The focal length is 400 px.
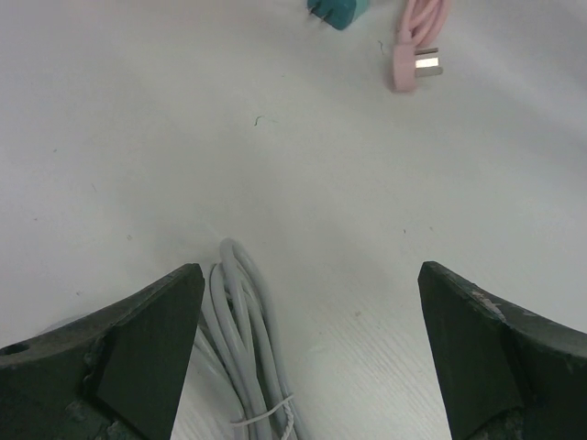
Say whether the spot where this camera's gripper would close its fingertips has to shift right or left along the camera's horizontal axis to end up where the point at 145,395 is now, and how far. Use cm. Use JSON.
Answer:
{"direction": "left", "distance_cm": 4.4}

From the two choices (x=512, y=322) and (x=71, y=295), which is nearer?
(x=512, y=322)

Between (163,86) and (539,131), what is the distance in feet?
1.024

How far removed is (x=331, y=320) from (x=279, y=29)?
246 millimetres

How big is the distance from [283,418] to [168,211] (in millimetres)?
148

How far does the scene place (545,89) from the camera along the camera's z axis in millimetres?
347

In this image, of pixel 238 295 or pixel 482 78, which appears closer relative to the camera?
pixel 238 295

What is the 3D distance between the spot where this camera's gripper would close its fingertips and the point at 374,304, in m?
0.124

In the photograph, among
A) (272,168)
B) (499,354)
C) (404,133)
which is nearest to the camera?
(499,354)

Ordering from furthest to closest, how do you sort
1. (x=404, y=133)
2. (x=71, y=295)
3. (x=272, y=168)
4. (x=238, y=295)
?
1. (x=404, y=133)
2. (x=272, y=168)
3. (x=71, y=295)
4. (x=238, y=295)

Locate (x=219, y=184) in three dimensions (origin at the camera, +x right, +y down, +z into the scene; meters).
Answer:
(-0.051, -0.025, 0.279)

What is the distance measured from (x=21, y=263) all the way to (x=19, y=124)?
0.333 feet

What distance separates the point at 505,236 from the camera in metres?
0.286

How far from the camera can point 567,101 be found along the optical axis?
13.57 inches

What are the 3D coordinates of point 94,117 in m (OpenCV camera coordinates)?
(-0.141, -0.073, 0.289)

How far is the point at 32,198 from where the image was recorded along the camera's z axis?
262 mm

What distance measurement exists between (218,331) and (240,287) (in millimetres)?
25

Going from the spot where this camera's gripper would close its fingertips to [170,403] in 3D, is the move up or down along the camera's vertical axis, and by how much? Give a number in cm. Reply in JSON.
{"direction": "down", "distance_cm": 3.5}

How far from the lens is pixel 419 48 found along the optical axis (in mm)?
322

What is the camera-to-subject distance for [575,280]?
0.915 ft

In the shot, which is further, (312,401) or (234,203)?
(234,203)

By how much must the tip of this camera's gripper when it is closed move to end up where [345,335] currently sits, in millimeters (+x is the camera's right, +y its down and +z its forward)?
(26, 54, 100)

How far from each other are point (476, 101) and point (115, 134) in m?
0.290

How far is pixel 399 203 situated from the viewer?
0.288 meters

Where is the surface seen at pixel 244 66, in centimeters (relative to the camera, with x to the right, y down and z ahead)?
(-3.9, -12.4, 32.1)

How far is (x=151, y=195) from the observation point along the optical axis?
10.69 inches

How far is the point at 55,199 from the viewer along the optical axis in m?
0.264
